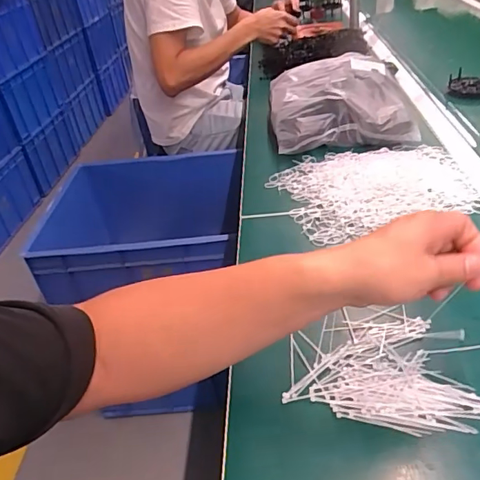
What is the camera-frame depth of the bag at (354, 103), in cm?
90.7
